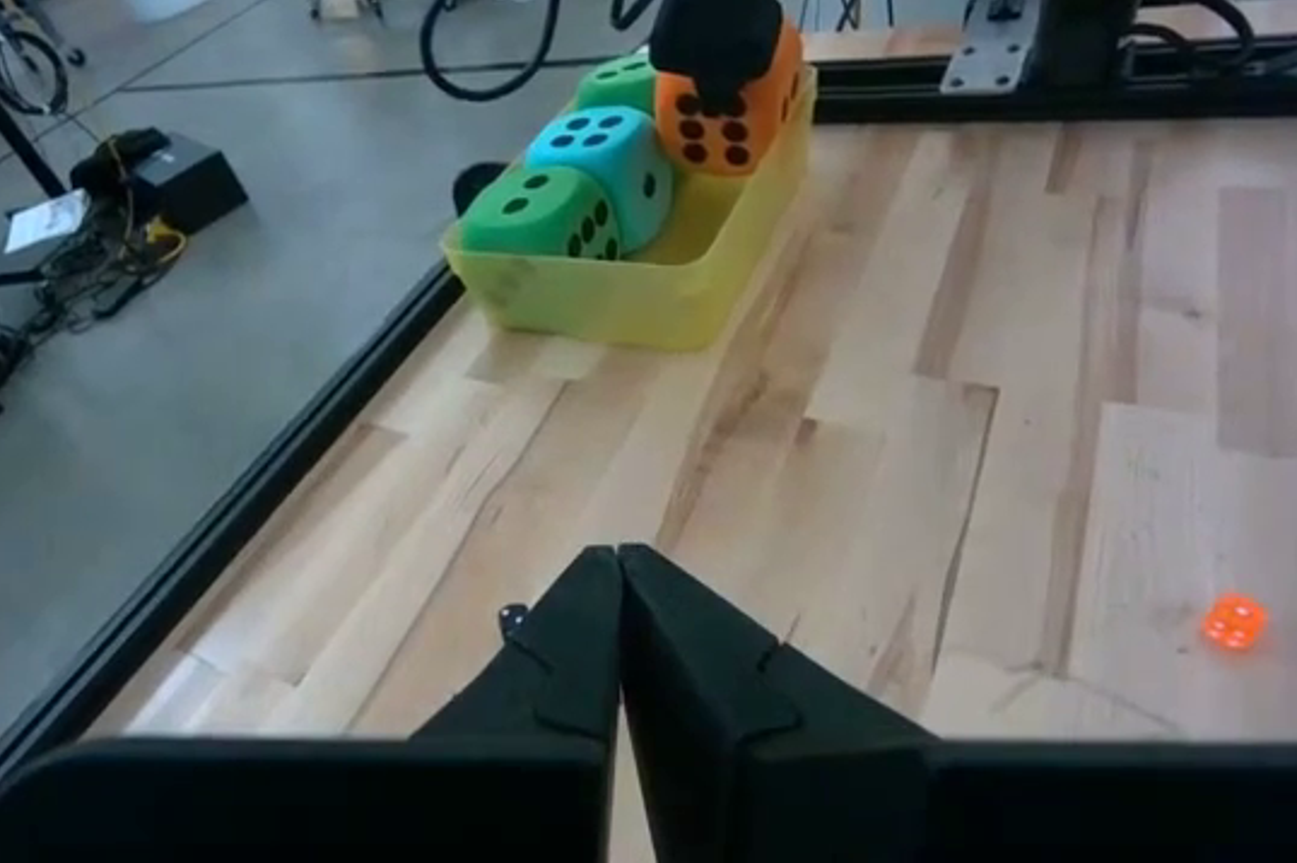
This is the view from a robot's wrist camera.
Q: Is the width of the green die near (543, 213) shorter than 0.04 meters?
A: no
Q: Up or down in the image: which way must the teal die near (596, 141) move to reach the yellow tray near (649, 300)?
A: down
Q: Camera directions only: what left/right, up/down and forward/back move takes the orange die near (714, 143) to the green die near (543, 213)? [meters] Use signs: + is left and up and forward.
A: (0.109, -0.052, -0.026)
